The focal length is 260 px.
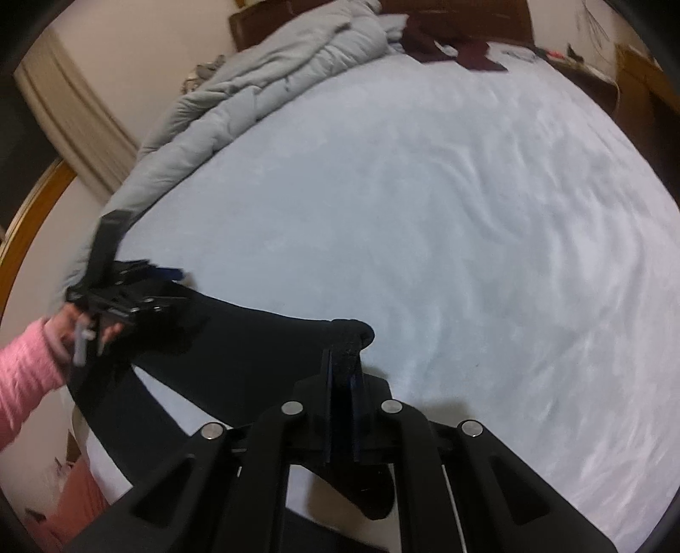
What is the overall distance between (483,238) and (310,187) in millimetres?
274

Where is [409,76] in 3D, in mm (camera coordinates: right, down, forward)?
(206, -635, 565)

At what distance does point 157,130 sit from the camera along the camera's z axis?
741 mm

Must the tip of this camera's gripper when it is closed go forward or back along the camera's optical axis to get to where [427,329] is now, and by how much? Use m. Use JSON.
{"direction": "forward", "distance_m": 0.083}

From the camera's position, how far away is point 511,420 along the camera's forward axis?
0.15m

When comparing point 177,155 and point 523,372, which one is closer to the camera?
point 523,372

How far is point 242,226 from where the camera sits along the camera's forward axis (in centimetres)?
40.3

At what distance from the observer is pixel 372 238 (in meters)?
0.29

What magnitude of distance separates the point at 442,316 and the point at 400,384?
68mm

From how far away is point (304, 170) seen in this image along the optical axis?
1.422 ft

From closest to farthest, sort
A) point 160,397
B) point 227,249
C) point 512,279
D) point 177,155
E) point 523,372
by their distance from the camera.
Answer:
1. point 523,372
2. point 512,279
3. point 160,397
4. point 227,249
5. point 177,155

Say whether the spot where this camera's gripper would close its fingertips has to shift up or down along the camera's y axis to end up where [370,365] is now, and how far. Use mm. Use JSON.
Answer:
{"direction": "down", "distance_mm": 26}

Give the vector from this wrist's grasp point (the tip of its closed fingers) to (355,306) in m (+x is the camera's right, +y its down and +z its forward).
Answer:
(0.014, -0.021, 0.121)

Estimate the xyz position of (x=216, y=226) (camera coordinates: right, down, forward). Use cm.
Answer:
(-22.9, -11.9, 43.7)

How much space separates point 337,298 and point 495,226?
0.608 ft

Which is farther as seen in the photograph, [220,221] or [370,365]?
[220,221]

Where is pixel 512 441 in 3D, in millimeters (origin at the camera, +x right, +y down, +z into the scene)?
(127, 111, 138)

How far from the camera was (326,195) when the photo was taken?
0.37m

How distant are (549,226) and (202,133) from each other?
2.866 ft

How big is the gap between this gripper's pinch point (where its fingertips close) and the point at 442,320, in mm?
119

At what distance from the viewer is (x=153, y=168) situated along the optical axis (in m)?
0.59

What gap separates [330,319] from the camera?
0.25 metres

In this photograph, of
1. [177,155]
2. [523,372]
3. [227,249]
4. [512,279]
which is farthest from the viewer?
[177,155]

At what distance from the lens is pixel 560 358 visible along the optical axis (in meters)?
0.15

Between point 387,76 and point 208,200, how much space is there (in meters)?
0.65

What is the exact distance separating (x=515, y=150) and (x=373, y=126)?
28.2 cm

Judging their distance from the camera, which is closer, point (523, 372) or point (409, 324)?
point (523, 372)
